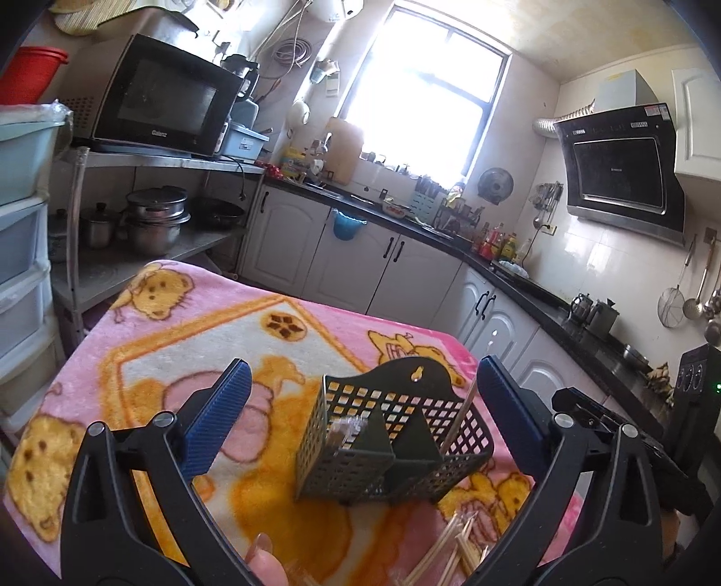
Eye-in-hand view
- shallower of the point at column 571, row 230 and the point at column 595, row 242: point at column 595, row 242
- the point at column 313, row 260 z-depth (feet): 5.2
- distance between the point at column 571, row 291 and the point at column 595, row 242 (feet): 1.0
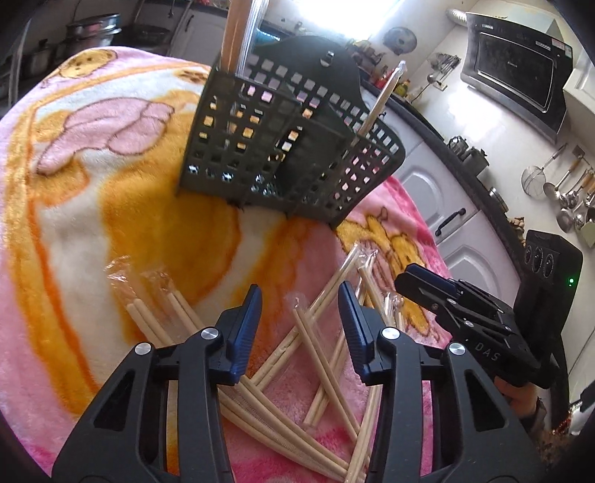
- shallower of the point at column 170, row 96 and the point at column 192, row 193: point at column 192, row 193
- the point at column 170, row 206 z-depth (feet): 0.5
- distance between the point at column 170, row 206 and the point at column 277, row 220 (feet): 0.3
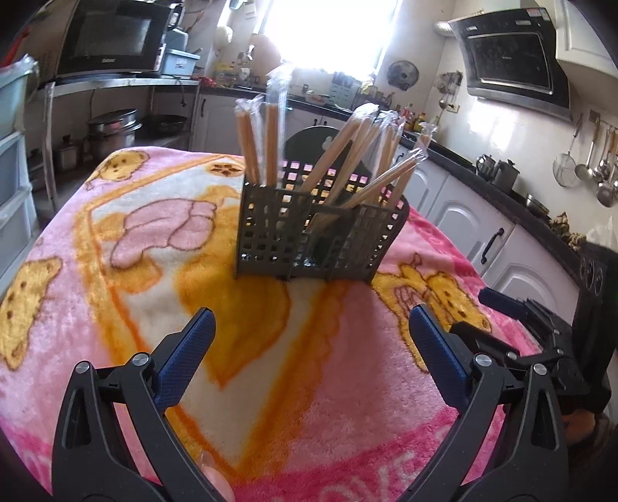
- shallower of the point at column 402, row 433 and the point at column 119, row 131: point at column 402, row 433
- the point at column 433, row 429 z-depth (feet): 0.5
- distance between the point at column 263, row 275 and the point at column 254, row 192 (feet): 0.3
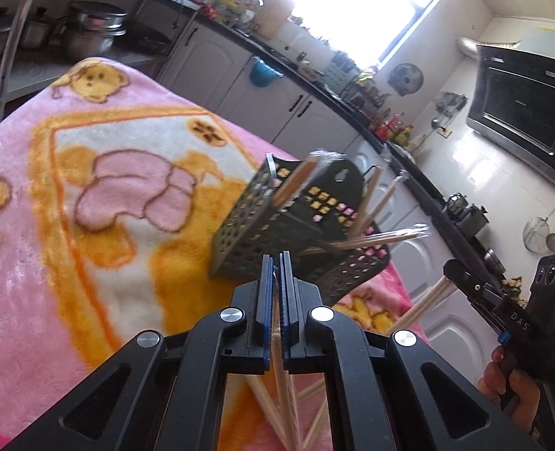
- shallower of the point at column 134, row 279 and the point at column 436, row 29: point at column 134, row 279
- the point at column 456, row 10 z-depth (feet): 4.4
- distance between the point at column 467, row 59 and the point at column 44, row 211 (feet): 9.0
